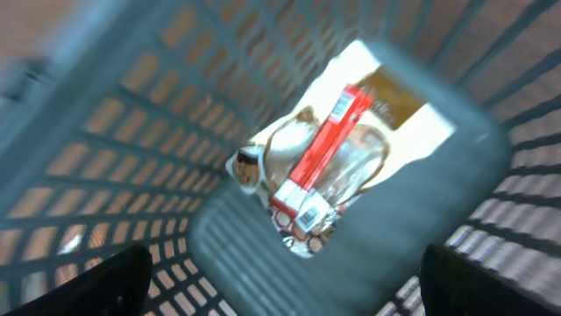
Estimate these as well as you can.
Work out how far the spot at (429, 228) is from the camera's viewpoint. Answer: Estimated at 30 cm.
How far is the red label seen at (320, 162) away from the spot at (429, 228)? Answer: It comes to 14 cm.
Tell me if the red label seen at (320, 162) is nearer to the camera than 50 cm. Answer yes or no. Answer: Yes.
